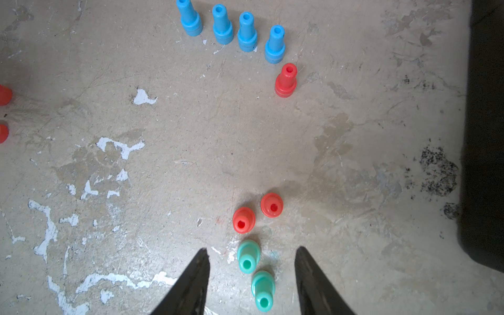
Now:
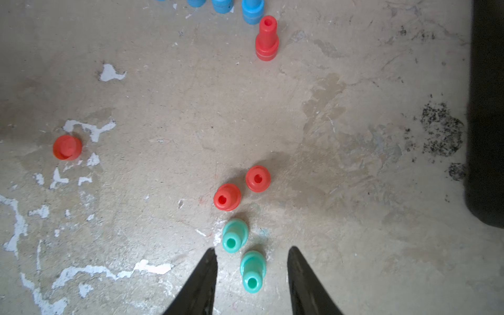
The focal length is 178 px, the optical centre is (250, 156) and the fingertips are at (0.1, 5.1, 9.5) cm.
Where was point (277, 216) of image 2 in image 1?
[286, 240]
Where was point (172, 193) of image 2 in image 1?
[192, 212]
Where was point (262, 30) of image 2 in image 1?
[284, 74]
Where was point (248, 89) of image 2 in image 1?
[266, 121]
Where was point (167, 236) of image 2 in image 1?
[185, 251]
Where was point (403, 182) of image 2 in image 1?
[402, 216]
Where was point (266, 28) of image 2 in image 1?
[287, 74]
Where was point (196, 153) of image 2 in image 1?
[216, 176]
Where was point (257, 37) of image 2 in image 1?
[277, 78]
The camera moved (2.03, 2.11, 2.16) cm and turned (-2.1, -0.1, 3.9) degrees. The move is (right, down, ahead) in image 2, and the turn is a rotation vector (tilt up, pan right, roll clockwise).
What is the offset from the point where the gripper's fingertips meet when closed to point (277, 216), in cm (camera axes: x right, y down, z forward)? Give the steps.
Same point in image 1: (286, 240)
Lens distortion: small
With the camera's turn undone = (286, 240) rotated by (2.1, 0.1, -3.9) degrees = (291, 230)
Shift in x = 291 - 277 = 14 px
Pixels from centre = 291 - 250 = 41 px
Depth = (focal length · move right - pixels from centre · move ahead) / shift = (178 · 2.03 - 41 · 2.16) / 14 = (361.34 - 88.56) / 14 = 272.78 / 14 = 19.5 cm
Right of the camera ≈ 2.9 cm
Down from the camera ≈ 6.1 cm
Offset = (right, down, depth) - fingertips = (2.9, 6.1, 19.5) - (0.1, 5.1, 9.5) = (2.8, 1.0, 10.0) cm
If I closed now, would that point be between the fingertips? no
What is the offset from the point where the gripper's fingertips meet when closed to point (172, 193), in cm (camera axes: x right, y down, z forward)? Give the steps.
Same point in image 1: (192, 212)
Lens distortion: small
With the camera's turn undone = (192, 212) rotated by (2.1, 0.1, -3.9) degrees = (197, 209)
Shift in x = 197 - 172 = 25 px
Pixels from centre = 197 - 250 = -53 px
Depth = (focal length · move right - pixels from centre · move ahead) / shift = (178 · 2.03 - (-53) · 2.16) / 25 = (361.34 - (-114.48)) / 25 = 475.82 / 25 = 19.0 cm
Right of the camera ≈ -8.4 cm
Down from the camera ≈ 3.7 cm
Offset = (right, down, depth) - fingertips = (-8.4, 3.7, 19.0) - (0.1, 5.1, 9.5) = (-8.5, -1.4, 9.5) cm
If I closed now, would that point be between the fingertips? no
